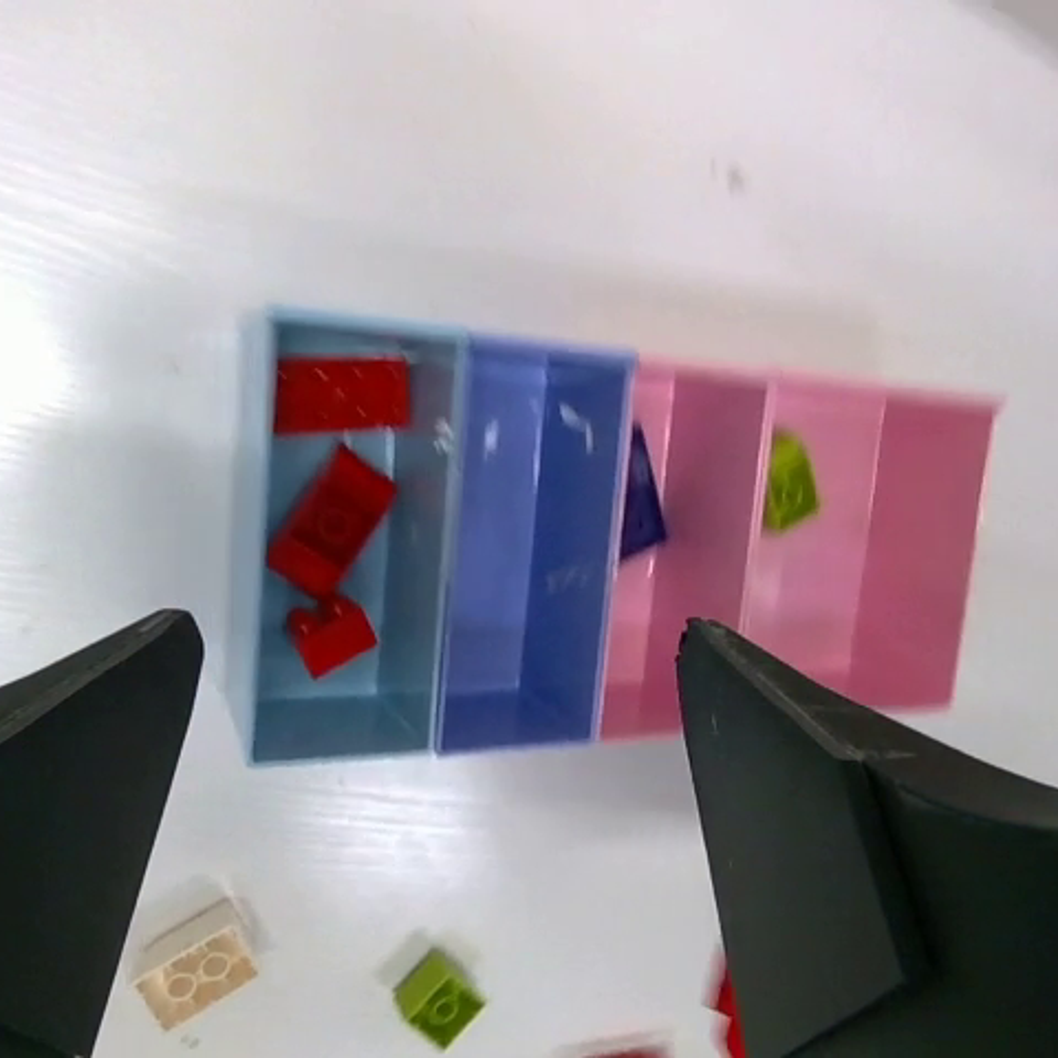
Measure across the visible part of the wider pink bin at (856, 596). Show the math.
Actual span ≈ 17.2 cm
Edges: (647, 551), (965, 584)
Span in the image = √((965 − 647)² + (584 − 551)²) = 320 px
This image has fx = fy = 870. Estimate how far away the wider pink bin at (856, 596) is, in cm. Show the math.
Depth = focal length × actual span ÷ span in the image = 870 × 17.2 ÷ 320 = 46.8 cm
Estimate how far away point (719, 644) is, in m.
0.125
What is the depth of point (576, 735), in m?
0.376
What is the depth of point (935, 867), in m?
0.065
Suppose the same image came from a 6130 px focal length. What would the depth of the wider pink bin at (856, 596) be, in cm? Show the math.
Depth = focal length × actual span ÷ span in the image = 6130 × 17.2 ÷ 320 = 329.5 cm
